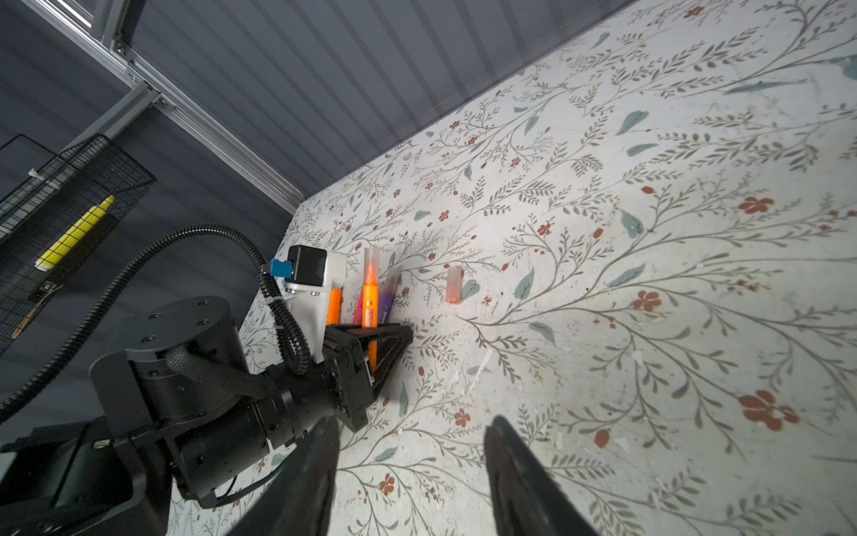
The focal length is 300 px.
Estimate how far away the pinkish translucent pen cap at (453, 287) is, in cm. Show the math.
Actual size ≈ 4.0 cm
Edges: (453, 304), (455, 265)
Apparent size = √((455 − 453)² + (304 − 265)²) = 39 px
Depth = focal length × actual size ÷ apparent size = 300 × 4.0 ÷ 39 = 30.8 cm
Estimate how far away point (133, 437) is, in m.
0.174
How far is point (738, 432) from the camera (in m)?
0.158
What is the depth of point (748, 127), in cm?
22.8
